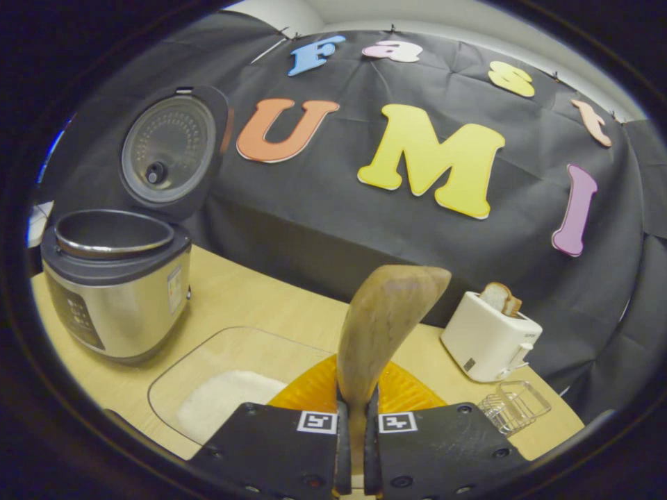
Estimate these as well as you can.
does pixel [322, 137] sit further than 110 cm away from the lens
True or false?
False
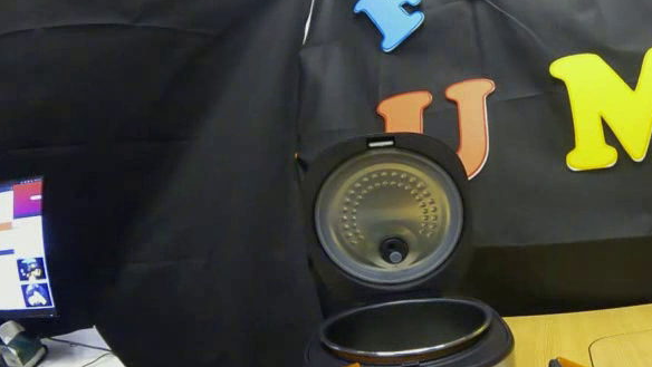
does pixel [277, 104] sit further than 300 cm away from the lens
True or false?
False
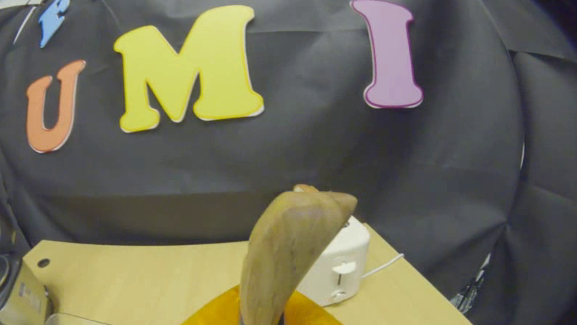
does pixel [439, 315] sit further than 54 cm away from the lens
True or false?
False
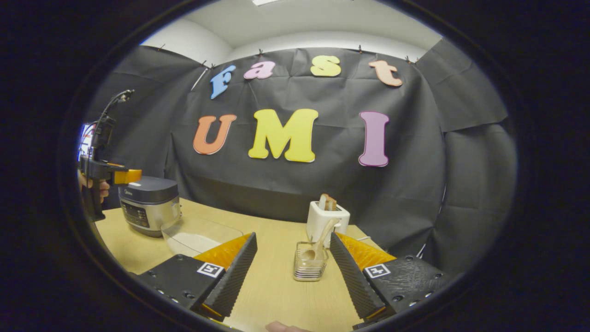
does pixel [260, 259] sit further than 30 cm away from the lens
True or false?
True
